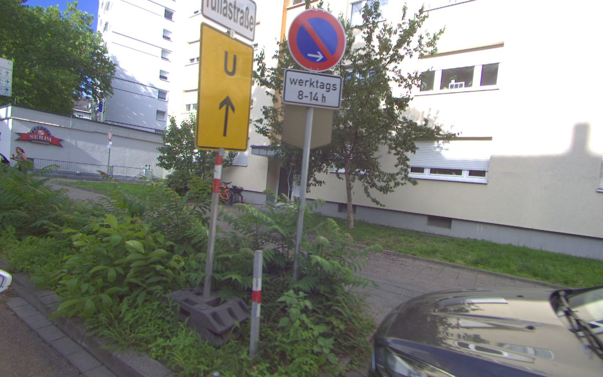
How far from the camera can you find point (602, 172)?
8.00 m

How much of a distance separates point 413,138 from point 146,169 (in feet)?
86.1

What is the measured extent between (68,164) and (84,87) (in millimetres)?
15838

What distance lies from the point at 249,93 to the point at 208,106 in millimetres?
444

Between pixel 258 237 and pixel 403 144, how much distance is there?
12.9ft

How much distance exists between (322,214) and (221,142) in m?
10.1

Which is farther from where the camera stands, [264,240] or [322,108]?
[264,240]

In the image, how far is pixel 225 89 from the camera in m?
2.46

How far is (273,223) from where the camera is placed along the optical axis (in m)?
9.09

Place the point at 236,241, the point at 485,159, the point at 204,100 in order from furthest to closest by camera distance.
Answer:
1. the point at 485,159
2. the point at 236,241
3. the point at 204,100

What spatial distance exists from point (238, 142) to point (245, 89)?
43 cm

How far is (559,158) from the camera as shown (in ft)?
27.7

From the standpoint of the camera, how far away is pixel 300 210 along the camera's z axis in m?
13.0

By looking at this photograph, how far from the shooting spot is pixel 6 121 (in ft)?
72.3

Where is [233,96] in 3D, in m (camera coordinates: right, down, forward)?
(-0.56, -0.79, 2.53)

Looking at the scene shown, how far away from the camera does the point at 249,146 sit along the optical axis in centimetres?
298

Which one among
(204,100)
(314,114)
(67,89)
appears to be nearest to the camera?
(204,100)

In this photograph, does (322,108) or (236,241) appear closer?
(322,108)

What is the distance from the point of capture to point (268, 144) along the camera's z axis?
1455cm

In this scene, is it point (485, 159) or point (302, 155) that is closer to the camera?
point (302, 155)

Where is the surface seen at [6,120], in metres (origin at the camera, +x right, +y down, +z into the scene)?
(-21.13, -5.28, 22.12)

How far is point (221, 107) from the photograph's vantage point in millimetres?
2460

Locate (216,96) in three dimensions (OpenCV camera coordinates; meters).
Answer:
(-0.67, -0.74, 2.40)
